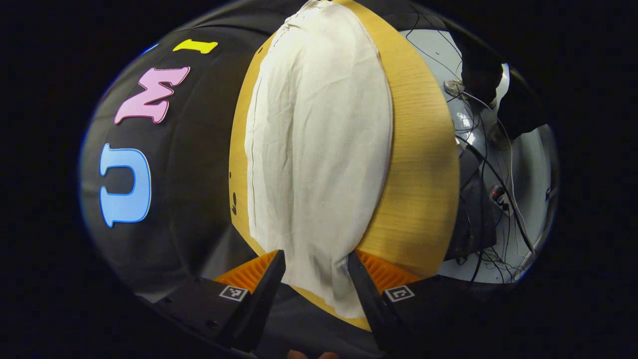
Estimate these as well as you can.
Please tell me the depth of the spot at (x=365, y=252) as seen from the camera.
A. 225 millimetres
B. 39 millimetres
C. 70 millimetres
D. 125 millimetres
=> D
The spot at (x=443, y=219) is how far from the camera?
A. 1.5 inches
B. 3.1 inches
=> B
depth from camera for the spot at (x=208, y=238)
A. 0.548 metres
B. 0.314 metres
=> A
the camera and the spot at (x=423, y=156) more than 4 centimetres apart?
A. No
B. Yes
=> B
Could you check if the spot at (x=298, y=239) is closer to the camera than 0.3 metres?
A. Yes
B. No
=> A
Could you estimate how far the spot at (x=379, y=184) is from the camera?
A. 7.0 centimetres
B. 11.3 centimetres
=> B
